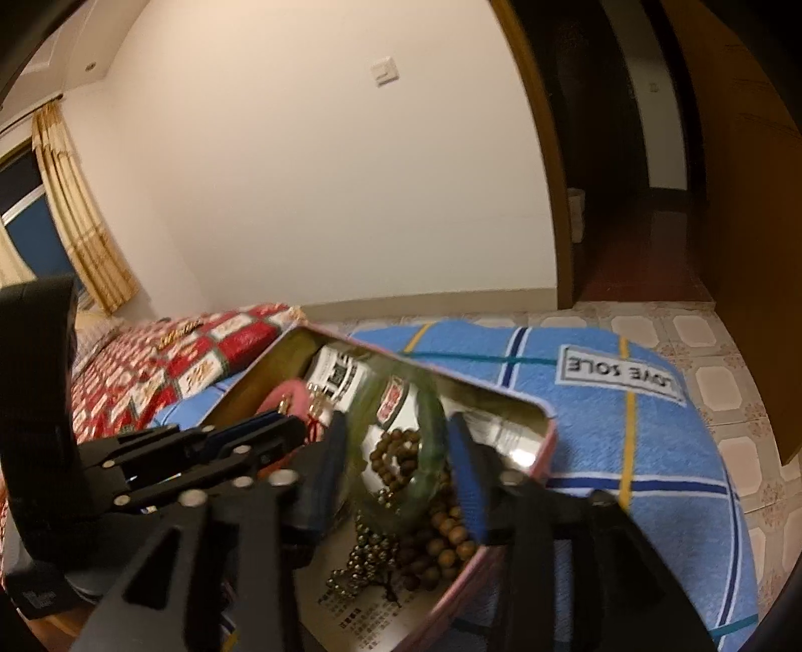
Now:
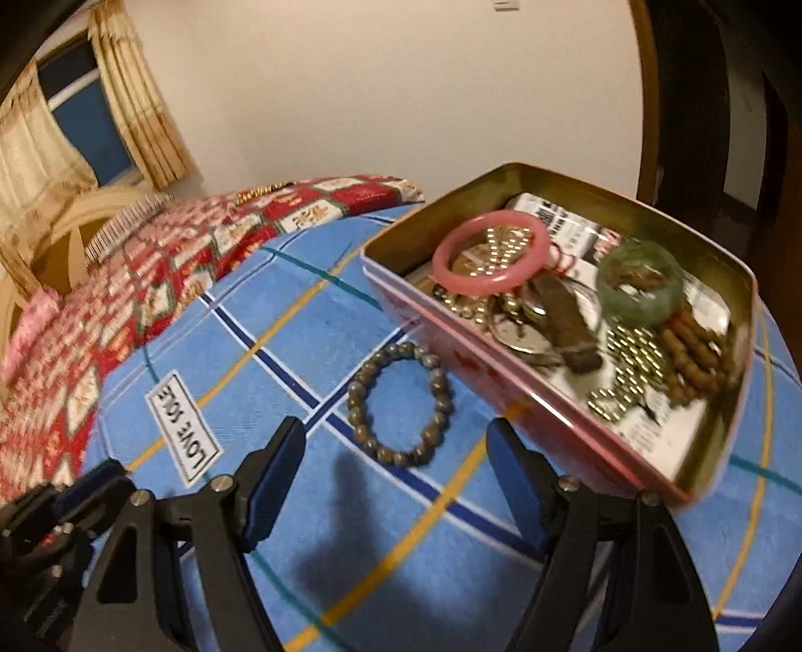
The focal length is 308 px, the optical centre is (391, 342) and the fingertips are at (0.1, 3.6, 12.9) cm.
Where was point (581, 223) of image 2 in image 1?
[369, 374]
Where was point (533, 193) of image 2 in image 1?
[329, 346]
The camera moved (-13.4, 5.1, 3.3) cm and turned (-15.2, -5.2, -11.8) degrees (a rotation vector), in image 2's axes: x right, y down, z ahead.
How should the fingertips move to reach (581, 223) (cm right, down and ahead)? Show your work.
Match in image 1: (369, 374)
Lens distortion: too large to triangulate
Estimated depth ≈ 18.2 cm
Right of the camera ≈ 14.0 cm
Down from the camera ≈ -8.7 cm
From the fingertips = (right, down, depth) − fingertips = (14.0, -8.7, 18.2) − (0.1, 3.6, 12.9) = (13.9, -12.3, 5.3) cm
Between the fingers? no
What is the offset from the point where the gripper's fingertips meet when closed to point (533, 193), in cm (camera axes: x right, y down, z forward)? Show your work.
Match in image 1: (329, 346)
Lens distortion: too large to triangulate
Estimated depth ≈ 20.5 cm
Right of the camera ≈ 11.3 cm
Down from the camera ≈ -11.8 cm
From the fingertips = (right, down, depth) − fingertips = (11.3, -11.8, 20.5) − (0.1, 3.6, 12.9) = (11.2, -15.4, 7.6) cm
Between the fingers? no
